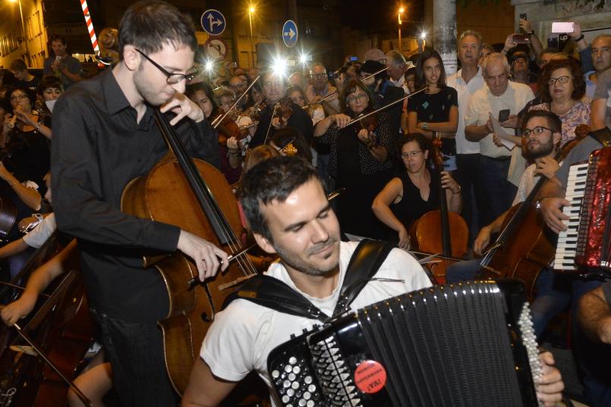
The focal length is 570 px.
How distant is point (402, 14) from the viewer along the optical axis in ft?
136

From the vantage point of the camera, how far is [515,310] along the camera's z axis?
73.7 inches

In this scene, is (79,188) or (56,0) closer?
(79,188)

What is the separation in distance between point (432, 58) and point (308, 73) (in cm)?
627

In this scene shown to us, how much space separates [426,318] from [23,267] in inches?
181

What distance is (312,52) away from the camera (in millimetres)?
47304

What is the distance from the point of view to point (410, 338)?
187cm

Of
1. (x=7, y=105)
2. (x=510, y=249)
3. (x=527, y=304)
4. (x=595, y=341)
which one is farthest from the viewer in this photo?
(x=7, y=105)

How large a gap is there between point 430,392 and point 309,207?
81 cm

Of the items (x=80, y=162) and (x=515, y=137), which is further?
(x=515, y=137)

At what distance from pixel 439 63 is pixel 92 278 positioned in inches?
199

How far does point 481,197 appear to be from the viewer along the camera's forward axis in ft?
21.2

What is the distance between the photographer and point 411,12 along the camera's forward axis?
4161 centimetres

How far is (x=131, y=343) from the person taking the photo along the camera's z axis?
283cm

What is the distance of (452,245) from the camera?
5.18 m

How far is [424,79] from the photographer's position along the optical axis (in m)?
6.83

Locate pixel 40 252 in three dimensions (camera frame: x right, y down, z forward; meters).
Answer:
(-2.06, 0.39, 4.80)

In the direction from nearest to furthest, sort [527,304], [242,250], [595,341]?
[527,304]
[595,341]
[242,250]

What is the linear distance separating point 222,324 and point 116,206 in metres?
0.94

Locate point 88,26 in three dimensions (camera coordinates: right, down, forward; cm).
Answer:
(-154, -128, 436)

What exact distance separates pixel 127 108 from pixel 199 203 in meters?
0.57

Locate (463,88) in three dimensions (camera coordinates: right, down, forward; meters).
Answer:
(1.99, -1.44, 6.93)

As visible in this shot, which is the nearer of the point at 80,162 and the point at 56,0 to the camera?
the point at 80,162
